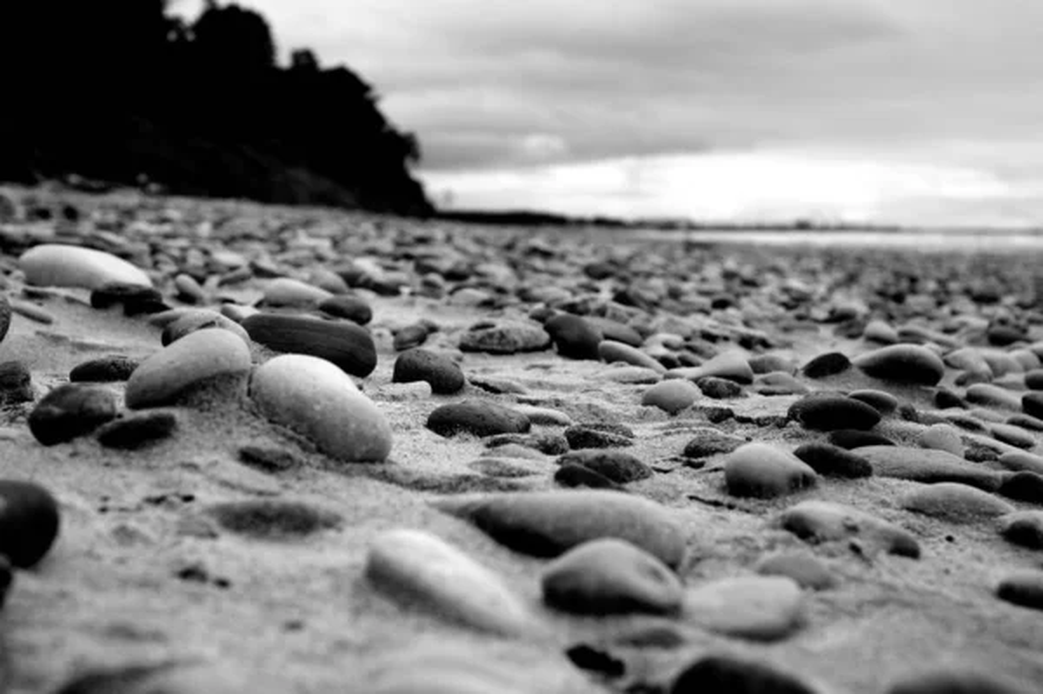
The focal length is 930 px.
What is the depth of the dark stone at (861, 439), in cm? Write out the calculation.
Edge pixels: (829, 442), (894, 442)
Physical span ≈ 4.0 cm
Span in pixels = 894 − 829 = 65 px
Depth = focal length × physical span / span in pixels = 930 × 4.0 / 65 = 57.2 cm
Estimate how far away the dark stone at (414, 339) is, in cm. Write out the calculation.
Edge pixels: (392, 342), (430, 330)
Physical span ≈ 3.8 cm
Span in pixels = √((430 − 392)² + (342 − 330)²) = 40 px
Depth = focal length × physical span / span in pixels = 930 × 3.8 / 40 = 88.3 cm
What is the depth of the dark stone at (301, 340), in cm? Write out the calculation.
Edge pixels: (242, 320), (377, 362)
Physical span ≈ 10.2 cm
Span in pixels = √((377 − 242)² + (362 − 320)²) = 141 px
Depth = focal length × physical span / span in pixels = 930 × 10.2 / 141 = 67.3 cm
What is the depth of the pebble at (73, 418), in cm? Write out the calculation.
Edge pixels: (28, 428), (115, 393)
Physical span ≈ 4.3 cm
Span in pixels = √((115 − 28)² + (428 − 393)²) = 94 px
Depth = focal length × physical span / span in pixels = 930 × 4.3 / 94 = 42.5 cm
